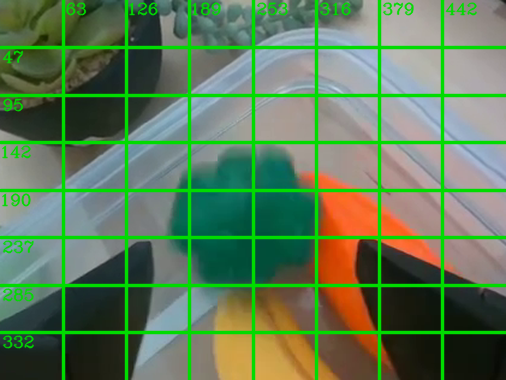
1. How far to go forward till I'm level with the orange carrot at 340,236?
Approximately 20 mm.
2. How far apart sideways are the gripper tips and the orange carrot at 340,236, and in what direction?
It's 30 mm right.
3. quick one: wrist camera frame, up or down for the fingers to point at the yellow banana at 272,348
It's down.
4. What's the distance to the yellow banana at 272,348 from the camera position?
That's 132 mm.
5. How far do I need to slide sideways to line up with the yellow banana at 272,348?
Looks like 7 mm right.
